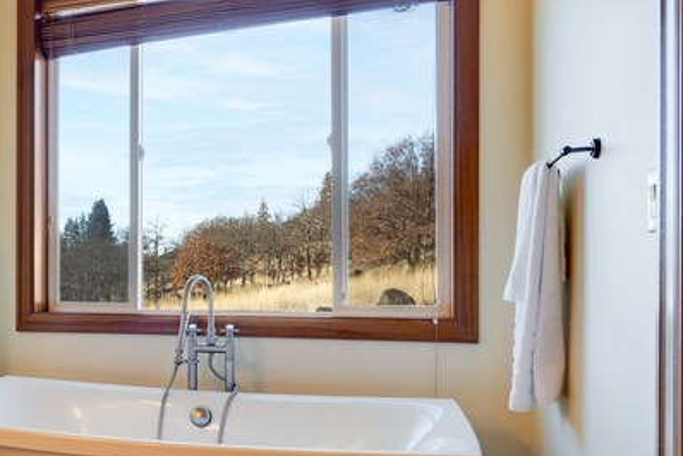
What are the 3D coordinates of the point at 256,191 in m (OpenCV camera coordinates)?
(-0.39, -0.16, 2.33)

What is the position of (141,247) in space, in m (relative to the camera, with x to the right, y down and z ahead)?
(-0.96, 0.09, 2.37)

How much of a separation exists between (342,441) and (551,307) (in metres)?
0.81

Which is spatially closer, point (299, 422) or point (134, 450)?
point (134, 450)

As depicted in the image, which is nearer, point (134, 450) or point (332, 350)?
point (134, 450)

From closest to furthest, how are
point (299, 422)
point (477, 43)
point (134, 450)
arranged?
1. point (134, 450)
2. point (299, 422)
3. point (477, 43)

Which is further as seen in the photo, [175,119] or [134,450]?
[175,119]

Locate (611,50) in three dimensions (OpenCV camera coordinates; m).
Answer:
(0.62, -0.41, 1.38)

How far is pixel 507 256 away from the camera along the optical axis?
2064mm

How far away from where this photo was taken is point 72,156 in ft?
8.07

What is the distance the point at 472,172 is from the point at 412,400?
89cm

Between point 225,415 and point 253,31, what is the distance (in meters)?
1.68

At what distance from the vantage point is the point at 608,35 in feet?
4.60

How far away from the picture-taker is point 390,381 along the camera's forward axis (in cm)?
204

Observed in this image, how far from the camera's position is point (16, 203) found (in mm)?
2321

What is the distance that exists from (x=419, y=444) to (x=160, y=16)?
210 centimetres

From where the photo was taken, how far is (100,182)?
2.44 meters

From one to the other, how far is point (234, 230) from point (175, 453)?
1277mm

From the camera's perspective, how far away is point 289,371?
2.08 meters

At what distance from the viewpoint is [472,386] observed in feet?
6.62

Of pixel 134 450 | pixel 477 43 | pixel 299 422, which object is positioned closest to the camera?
pixel 134 450

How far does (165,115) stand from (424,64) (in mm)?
1187

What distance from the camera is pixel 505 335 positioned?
203 centimetres
